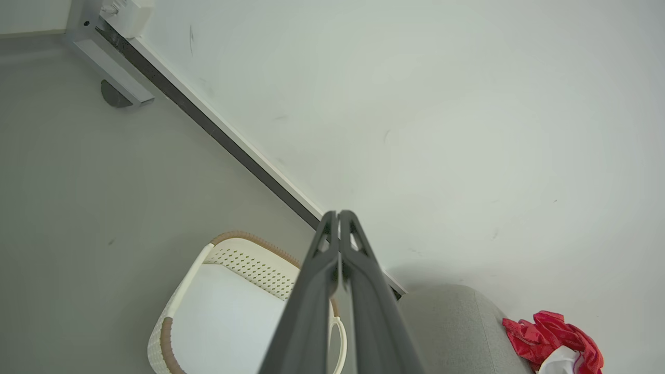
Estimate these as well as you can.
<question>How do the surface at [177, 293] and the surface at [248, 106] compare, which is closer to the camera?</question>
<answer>The surface at [177, 293].</answer>
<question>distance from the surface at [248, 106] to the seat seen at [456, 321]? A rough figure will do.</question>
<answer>~74 cm.</answer>
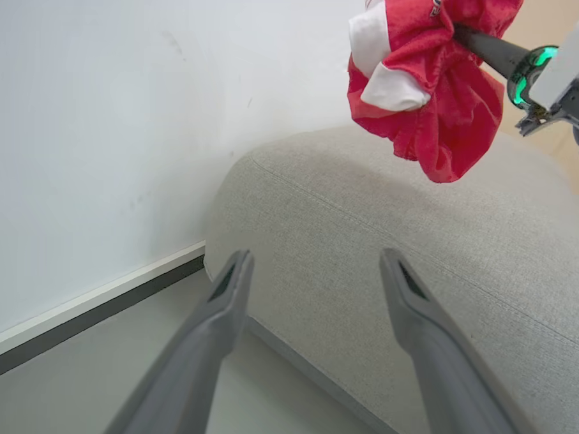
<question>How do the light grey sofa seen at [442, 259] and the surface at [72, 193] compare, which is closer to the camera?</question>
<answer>The light grey sofa seen at [442, 259].</answer>
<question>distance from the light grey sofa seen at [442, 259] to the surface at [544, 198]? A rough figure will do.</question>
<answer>~29 cm.</answer>
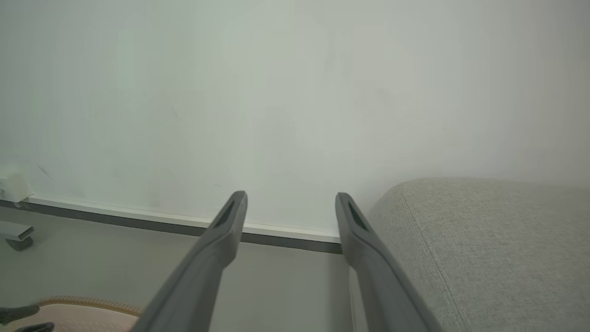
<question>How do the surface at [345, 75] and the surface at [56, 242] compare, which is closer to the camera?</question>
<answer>The surface at [345, 75].</answer>
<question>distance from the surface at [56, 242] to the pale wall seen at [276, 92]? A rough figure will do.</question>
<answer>~76 cm.</answer>
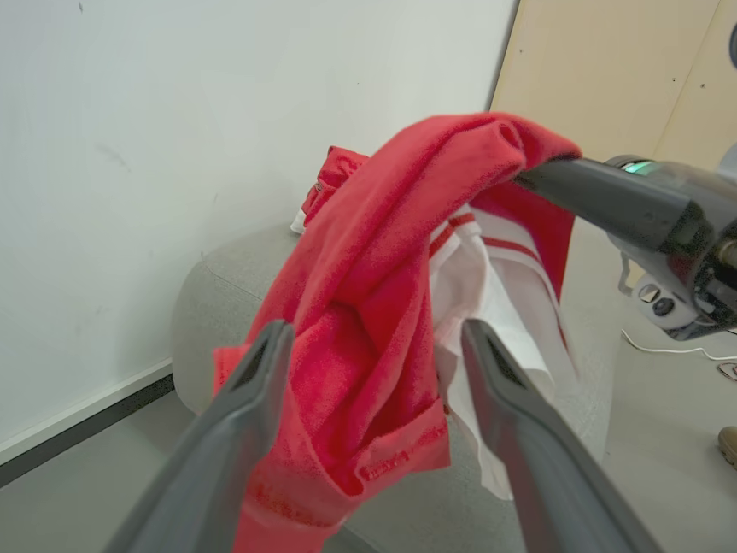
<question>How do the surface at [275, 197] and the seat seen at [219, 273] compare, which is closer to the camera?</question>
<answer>The seat seen at [219, 273].</answer>
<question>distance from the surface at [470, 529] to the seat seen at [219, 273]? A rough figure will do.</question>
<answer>~42 cm.</answer>
